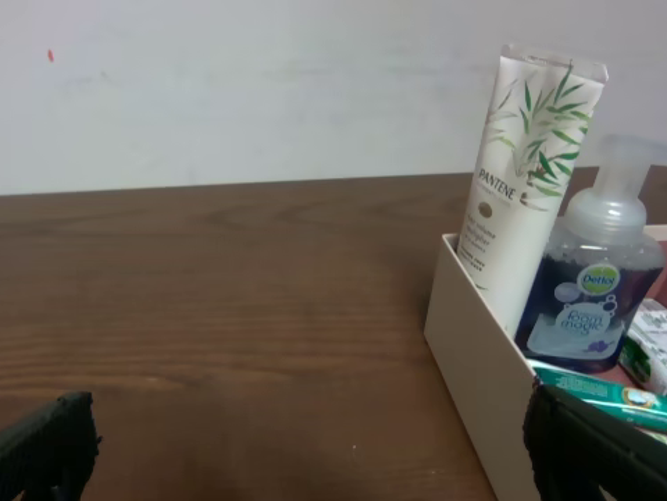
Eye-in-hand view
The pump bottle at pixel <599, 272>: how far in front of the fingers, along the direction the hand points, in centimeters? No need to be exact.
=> 17
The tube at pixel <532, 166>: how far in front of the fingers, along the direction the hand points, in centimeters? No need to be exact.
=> 15
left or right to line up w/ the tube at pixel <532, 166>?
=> right
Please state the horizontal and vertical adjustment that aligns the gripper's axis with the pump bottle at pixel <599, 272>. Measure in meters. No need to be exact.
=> right by 0.18, down by 0.06
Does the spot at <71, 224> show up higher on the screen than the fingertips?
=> yes
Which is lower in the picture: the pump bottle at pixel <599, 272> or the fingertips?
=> the fingertips
